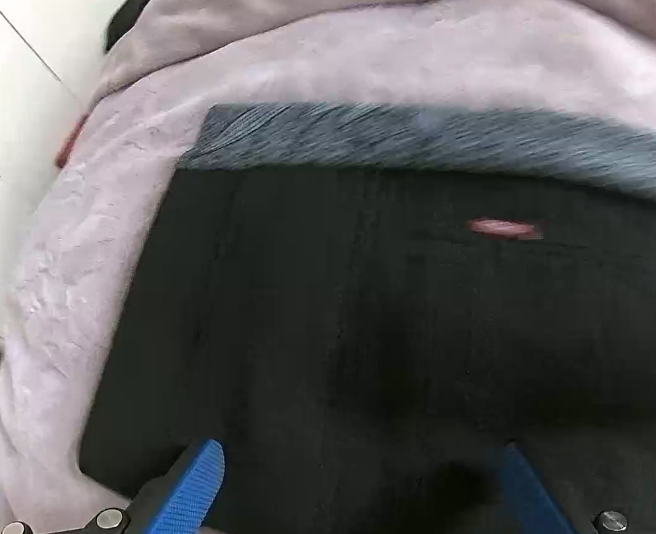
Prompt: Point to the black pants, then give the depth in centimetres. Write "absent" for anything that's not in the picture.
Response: x=449, y=346, 12 cm

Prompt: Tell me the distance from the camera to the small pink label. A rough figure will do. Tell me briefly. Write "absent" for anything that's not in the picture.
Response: Close to 13 cm.

